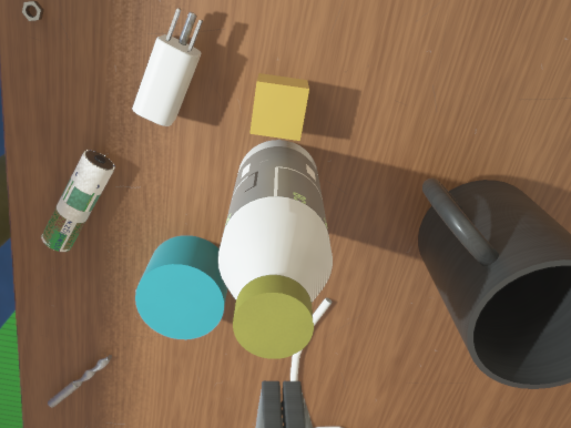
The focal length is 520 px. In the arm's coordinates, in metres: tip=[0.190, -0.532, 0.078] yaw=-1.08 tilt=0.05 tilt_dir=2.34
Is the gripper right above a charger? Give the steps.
Charger: pixel (169, 73)
Where the gripper would land: (281, 336)
Error right in the picture ≈ -0.064 m
Error up in the picture ≈ 0.074 m
Picture right, in the arm's axes = (cos(yaw), sin(yaw)) = (cos(-1.08), sin(-1.08)) = (0.471, -0.882)
Picture up, in the arm's axes = (-sin(yaw), cos(yaw)) = (0.882, 0.471)
Move = error right × picture right + error up × picture up = -0.064 × (0.471, -0.882) + 0.074 × (0.882, 0.471) = (0.035, 0.091) m
Target = tip + move = (0.190, -0.532) + (0.035, 0.091) = (0.225, -0.441) m
Distance to move = √(0.035² + 0.091²) = 0.097 m
Lined up (within 0.02 m)? 0.097 ≥ 0.02, so no
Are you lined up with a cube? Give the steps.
Cube: pixel (279, 107)
Where the gripper would land: (281, 336)
Error right in the picture ≈ -0.003 m
Error up in the picture ≈ 0.056 m
Picture right, in the arm's axes = (cos(yaw), sin(yaw)) = (cos(-1.08), sin(-1.08)) = (0.471, -0.882)
Picture up, in the arm's axes = (-sin(yaw), cos(yaw)) = (0.882, 0.471)
Move = error right × picture right + error up × picture up = -0.003 × (0.471, -0.882) + 0.056 × (0.882, 0.471) = (0.048, 0.029) m
Target = tip + move = (0.190, -0.532) + (0.048, 0.029) = (0.238, -0.503) m
Distance to move = √(0.048² + 0.029²) = 0.056 m
Lined up (within 0.02 m)? 0.056 ≥ 0.02, so no
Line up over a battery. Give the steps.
Battery: pixel (78, 201)
Where the gripper would land: (281, 336)
Error right in the picture ≈ -0.130 m
Error up in the picture ≈ -0.005 m, after correcting for the viewing angle (in raw pixels, the point is above the landing spot)
Picture right, in the arm's axes = (cos(yaw), sin(yaw)) = (cos(-1.08), sin(-1.08)) = (0.471, -0.882)
Picture up, in the arm's axes = (-sin(yaw), cos(yaw)) = (0.882, 0.471)
Move = error right × picture right + error up × picture up = -0.130 × (0.471, -0.882) + (-0.005) × (0.882, 0.471) = (-0.066, 0.112) m
Target = tip + move = (0.190, -0.532) + (-0.066, 0.112) = (0.124, -0.420) m
Distance to move = √((-0.066)² + 0.112²) = 0.130 m
Lined up to begin with (within 0.02 m)? 0.130 ≥ 0.02, so no
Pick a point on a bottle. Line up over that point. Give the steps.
Bottle: pixel (275, 248)
Where the gripper would land: (281, 336)
Error right in the picture ≈ -0.003 m
Error up in the picture ≈ 0.022 m
Picture right, in the arm's axes = (cos(yaw), sin(yaw)) = (cos(-1.08), sin(-1.08)) = (0.471, -0.882)
Picture up, in the arm's axes = (-sin(yaw), cos(yaw)) = (0.882, 0.471)
Move = error right × picture right + error up × picture up = -0.003 × (0.471, -0.882) + 0.022 × (0.882, 0.471) = (0.018, 0.013) m
Target = tip + move = (0.190, -0.532) + (0.018, 0.013) = (0.208, -0.519) m
Distance to move = √(0.018² + 0.013²) = 0.022 m
Lined up to begin with (within 0.02 m)? 0.022 ≥ 0.02, so no
